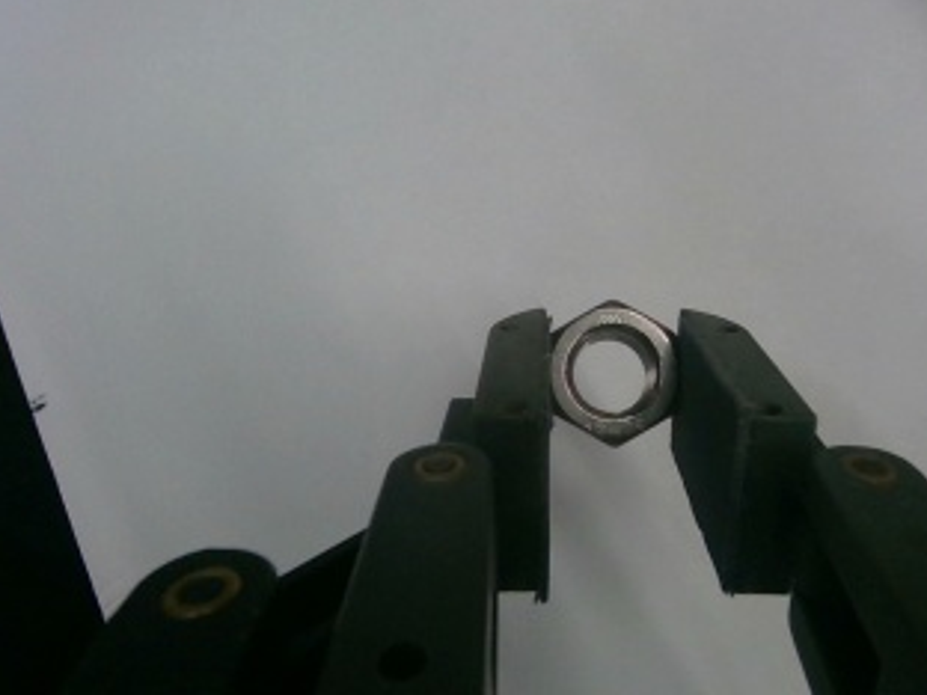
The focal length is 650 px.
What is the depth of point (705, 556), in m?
0.14
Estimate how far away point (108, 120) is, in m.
0.16
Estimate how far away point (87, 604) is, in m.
0.13
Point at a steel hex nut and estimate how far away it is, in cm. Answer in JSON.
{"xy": [613, 322], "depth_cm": 10.0}
